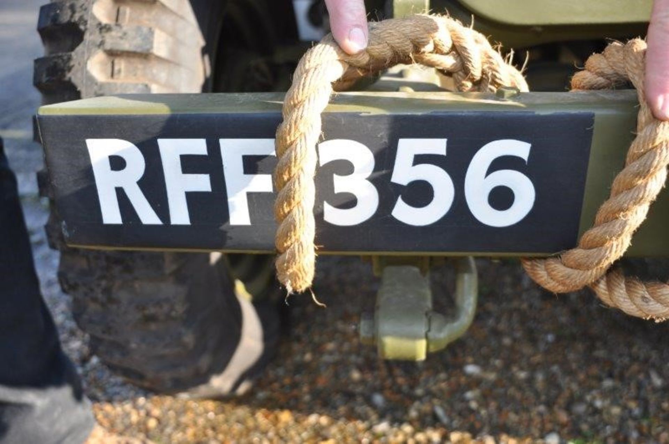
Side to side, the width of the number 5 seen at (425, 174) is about 4.2 cm.
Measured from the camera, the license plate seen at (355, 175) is 78.3 cm away.
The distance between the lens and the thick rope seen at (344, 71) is 79.1 cm.
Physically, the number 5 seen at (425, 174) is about 6.2 cm in length.
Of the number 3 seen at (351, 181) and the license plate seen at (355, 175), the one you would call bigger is the license plate.
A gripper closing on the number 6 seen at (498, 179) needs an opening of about 5.0 cm.
